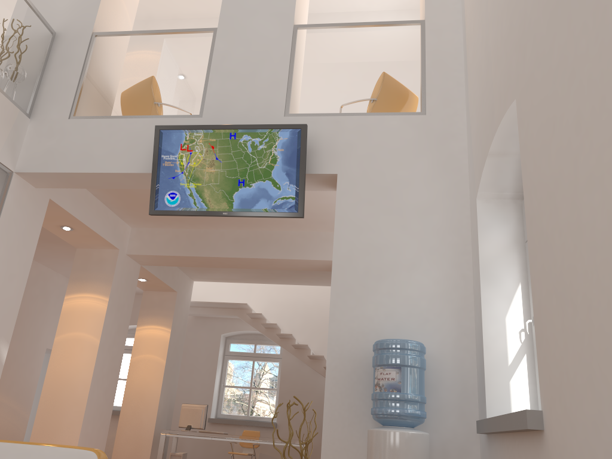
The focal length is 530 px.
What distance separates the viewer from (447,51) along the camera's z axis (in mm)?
5007

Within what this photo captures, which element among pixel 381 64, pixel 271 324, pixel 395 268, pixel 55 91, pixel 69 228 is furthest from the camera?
pixel 271 324

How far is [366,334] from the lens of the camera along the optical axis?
4.13 metres

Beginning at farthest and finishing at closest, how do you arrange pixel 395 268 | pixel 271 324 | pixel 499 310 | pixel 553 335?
1. pixel 271 324
2. pixel 395 268
3. pixel 499 310
4. pixel 553 335

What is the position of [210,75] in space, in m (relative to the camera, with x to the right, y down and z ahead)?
(-0.95, -1.54, 5.28)

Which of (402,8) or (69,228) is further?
(402,8)

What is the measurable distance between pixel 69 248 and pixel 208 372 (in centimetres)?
373

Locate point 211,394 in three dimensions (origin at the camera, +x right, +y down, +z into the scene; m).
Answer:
(-1.87, 3.24, 10.44)

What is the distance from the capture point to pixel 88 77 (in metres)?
5.50

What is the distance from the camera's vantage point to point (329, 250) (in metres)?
7.03

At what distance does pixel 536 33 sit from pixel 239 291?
9.26 metres

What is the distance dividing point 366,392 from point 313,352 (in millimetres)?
6345

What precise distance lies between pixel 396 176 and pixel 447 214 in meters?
0.55

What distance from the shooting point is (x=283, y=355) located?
10542 millimetres

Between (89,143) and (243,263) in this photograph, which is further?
(243,263)

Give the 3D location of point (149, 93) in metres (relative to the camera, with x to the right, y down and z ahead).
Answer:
(-1.57, -1.36, 5.32)

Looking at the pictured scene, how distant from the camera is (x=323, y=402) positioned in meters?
10.1

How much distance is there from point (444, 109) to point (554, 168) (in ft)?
8.91

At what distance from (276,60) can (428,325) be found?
295 cm

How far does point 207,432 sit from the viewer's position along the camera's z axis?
8740mm

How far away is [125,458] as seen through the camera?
8352 mm

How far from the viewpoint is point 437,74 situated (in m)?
4.93

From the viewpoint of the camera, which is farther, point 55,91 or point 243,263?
point 243,263
